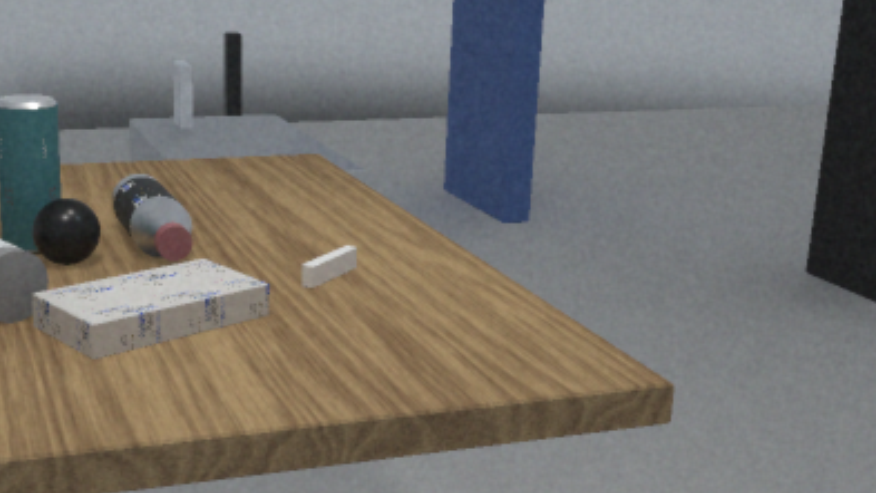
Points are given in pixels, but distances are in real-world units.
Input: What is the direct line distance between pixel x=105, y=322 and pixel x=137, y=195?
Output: 276 mm.
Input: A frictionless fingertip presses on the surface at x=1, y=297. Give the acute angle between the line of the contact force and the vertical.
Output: 90°.
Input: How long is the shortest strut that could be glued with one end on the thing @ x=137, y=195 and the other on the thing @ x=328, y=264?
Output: 99 mm.
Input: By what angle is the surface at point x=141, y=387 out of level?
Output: 0°.
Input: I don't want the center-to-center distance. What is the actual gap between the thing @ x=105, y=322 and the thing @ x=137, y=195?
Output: 46 mm.
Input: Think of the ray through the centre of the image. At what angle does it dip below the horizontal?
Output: 16°.
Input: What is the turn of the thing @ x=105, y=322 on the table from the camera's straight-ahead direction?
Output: 43°.
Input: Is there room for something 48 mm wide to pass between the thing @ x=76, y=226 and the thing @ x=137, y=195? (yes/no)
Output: No.
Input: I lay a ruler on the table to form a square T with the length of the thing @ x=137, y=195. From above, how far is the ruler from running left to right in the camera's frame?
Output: 25°.
